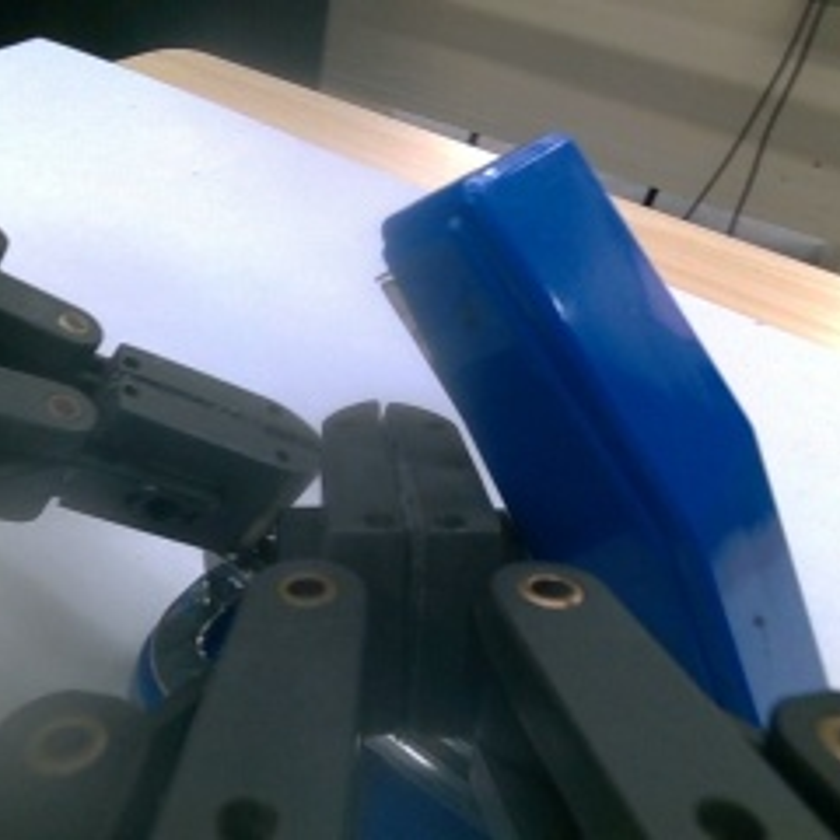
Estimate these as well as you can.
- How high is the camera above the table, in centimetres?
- 14.2 centimeters
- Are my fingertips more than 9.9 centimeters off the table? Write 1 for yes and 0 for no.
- 0
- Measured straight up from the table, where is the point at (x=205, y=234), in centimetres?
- 0.0 centimeters
